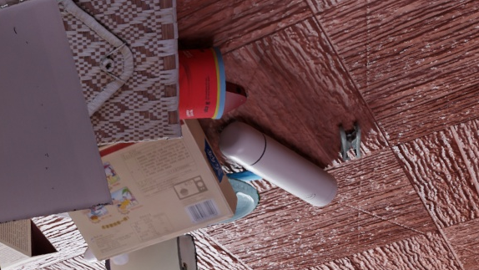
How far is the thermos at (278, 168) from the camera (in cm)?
105.5
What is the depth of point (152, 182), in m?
0.965
